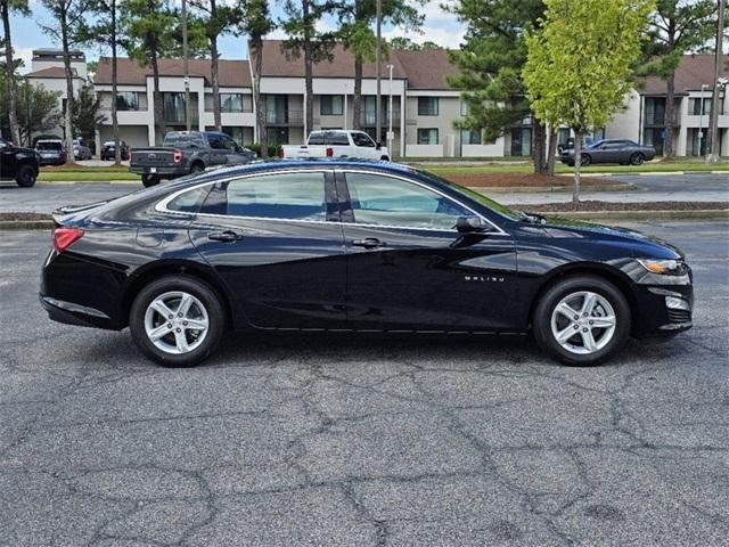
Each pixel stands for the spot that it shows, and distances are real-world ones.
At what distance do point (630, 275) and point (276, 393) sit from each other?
2.69 meters

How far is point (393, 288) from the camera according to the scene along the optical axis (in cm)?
582

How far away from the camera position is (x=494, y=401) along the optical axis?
5.15 m

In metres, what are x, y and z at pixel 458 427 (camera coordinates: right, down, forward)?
(0.55, 0.90, 4.67)

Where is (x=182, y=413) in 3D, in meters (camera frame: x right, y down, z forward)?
(-1.12, 0.86, 4.93)

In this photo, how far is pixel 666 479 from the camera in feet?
13.1

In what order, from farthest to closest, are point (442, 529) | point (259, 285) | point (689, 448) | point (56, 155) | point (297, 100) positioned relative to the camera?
point (297, 100)
point (56, 155)
point (259, 285)
point (689, 448)
point (442, 529)

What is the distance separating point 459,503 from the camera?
3717mm

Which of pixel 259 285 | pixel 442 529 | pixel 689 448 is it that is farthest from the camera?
pixel 259 285

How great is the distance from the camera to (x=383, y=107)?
65375 millimetres

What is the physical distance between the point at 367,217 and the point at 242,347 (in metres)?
1.57

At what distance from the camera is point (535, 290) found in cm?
583

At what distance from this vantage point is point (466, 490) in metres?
3.85

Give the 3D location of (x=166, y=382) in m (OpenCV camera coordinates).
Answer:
(-1.38, 0.76, 5.56)

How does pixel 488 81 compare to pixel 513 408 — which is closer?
pixel 513 408

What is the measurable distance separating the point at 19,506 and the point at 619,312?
4149mm

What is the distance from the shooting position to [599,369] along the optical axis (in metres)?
5.87

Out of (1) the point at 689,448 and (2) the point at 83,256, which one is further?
(2) the point at 83,256

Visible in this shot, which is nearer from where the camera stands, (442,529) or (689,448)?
(442,529)

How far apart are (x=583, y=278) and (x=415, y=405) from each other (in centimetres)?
169

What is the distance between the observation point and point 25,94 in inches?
2640

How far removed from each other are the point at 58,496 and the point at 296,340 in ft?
10.2

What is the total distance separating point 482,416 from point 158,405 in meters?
2.04
